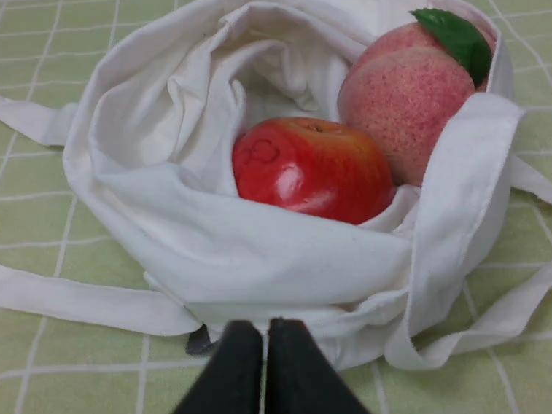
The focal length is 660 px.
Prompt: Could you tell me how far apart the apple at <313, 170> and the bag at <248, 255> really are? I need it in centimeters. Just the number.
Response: 4.5

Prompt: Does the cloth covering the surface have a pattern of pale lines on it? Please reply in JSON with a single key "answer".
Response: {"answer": "yes"}

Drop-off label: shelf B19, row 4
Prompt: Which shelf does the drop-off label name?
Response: The label names shelf B19.

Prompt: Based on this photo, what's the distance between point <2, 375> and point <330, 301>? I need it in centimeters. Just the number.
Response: 14.5

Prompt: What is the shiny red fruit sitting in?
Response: A white cloth bag

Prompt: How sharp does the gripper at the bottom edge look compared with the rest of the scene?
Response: Blurry and out of focus

